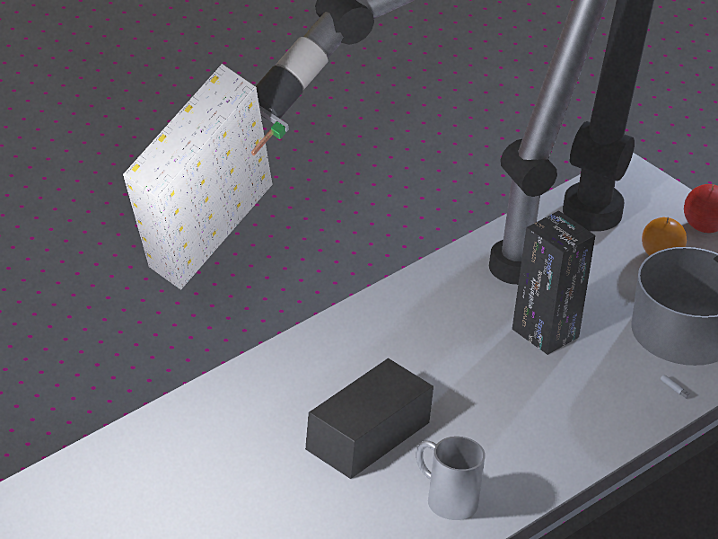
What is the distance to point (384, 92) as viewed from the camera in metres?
6.05

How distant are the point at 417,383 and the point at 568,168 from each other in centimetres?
201.5

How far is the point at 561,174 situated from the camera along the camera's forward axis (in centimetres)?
586.0

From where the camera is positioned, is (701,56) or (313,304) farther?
(701,56)

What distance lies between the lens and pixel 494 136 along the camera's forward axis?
5954 mm

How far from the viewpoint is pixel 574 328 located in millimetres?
4134

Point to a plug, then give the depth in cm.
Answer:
(675, 386), 407.0 cm

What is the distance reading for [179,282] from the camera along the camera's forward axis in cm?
390.7

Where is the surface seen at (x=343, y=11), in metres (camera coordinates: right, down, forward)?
(-0.022, -0.365, 3.886)

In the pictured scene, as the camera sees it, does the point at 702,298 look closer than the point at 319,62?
No

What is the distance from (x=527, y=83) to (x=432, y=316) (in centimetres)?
203.1

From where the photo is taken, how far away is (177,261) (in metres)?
3.85

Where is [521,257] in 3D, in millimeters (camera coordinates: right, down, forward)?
(251, -19, 4232)

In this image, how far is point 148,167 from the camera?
3670mm

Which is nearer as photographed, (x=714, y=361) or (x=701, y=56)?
(x=714, y=361)

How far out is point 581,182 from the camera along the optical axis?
4.36 metres

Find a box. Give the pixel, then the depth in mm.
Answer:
(369, 418), 3867 mm

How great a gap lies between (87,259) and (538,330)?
1.62 m

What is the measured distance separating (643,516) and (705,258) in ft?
2.87
